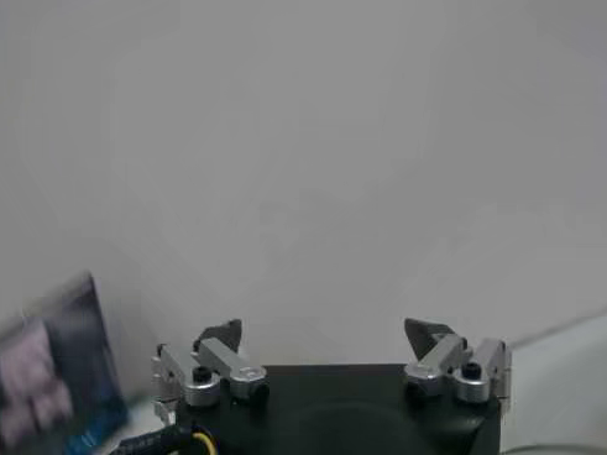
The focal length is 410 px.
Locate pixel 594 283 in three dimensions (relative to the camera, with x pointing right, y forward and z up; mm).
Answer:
(435, 602, -84)

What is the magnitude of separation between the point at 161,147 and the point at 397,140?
44.6 cm

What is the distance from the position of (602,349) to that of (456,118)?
378 mm

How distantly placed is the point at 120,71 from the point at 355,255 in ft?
1.889

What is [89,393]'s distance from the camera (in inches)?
29.95

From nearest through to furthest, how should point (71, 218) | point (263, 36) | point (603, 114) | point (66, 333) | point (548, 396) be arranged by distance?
1. point (548, 396)
2. point (603, 114)
3. point (263, 36)
4. point (66, 333)
5. point (71, 218)

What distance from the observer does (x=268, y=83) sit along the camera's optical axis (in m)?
0.712

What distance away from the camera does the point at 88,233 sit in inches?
33.75

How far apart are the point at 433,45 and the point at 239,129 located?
0.352m

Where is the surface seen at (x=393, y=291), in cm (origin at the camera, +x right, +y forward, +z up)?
(15.2, 68.7, -10.8)

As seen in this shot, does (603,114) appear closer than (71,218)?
Yes

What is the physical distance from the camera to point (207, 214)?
773mm

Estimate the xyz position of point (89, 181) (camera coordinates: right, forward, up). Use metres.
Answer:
(-0.446, 0.842, 0.096)

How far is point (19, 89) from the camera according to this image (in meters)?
0.865

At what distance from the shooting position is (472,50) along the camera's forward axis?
2.024 ft

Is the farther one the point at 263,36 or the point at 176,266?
the point at 176,266

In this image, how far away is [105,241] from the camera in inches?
33.30

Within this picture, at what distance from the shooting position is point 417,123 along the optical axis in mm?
652

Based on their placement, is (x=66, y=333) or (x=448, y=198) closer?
(x=448, y=198)

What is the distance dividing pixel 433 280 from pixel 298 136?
0.333 meters

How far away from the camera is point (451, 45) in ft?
2.044

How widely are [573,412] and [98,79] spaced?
938mm

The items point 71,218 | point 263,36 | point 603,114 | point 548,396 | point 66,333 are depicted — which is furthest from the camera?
point 71,218
